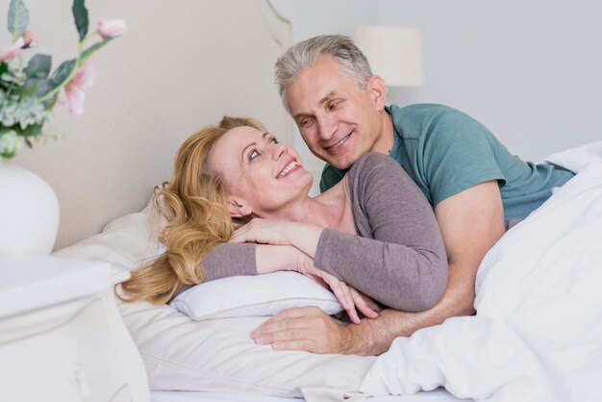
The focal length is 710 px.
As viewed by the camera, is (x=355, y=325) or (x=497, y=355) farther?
(x=355, y=325)

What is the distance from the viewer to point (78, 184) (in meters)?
1.75

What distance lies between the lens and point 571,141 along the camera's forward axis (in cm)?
431

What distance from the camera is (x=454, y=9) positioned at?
4.46m

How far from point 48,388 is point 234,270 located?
70cm

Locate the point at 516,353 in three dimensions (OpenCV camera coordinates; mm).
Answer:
(378, 267, 1237)

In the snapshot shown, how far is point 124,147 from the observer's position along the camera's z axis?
1.98 m

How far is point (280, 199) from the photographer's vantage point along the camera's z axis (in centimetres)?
175

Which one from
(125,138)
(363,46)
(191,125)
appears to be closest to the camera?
(125,138)

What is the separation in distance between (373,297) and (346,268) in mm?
91

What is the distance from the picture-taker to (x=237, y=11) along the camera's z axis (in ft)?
8.86

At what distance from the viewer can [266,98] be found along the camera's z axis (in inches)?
117

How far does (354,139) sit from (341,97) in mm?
125

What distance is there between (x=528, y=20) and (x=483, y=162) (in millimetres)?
2976

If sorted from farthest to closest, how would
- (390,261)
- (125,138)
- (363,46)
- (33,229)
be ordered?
1. (363,46)
2. (125,138)
3. (390,261)
4. (33,229)

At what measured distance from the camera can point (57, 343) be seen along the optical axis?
0.88 m

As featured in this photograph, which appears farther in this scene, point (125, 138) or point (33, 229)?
point (125, 138)

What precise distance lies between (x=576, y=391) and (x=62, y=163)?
1218mm

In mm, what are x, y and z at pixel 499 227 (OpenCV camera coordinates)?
(468, 62, 1664)

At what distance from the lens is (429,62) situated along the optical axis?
456cm

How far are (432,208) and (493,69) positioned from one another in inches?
115

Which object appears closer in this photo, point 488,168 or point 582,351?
point 582,351

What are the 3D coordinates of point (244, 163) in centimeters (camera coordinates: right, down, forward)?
(-14, -10, 178)
